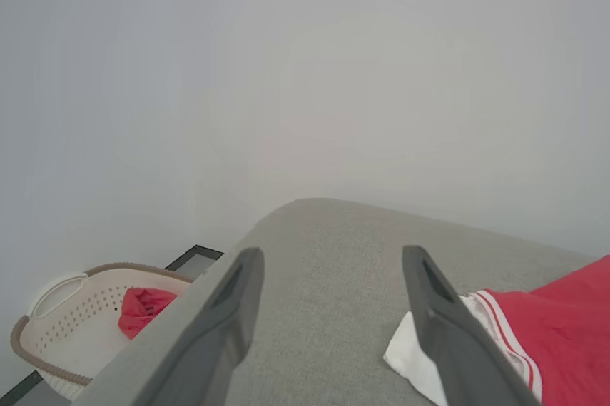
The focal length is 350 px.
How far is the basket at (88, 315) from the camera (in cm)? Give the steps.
Real span: about 26.2 cm
Endpoints: (35, 368), (140, 265)
Apparent span = sqrt((140 - 35)^2 + (368 - 265)^2) = 147 px
Distance from the camera = focal length * real span / apparent span = 350 * 26.2 / 147 = 62.4 cm
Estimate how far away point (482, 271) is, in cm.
41.8
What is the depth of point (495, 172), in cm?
65.6
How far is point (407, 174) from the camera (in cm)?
71.1
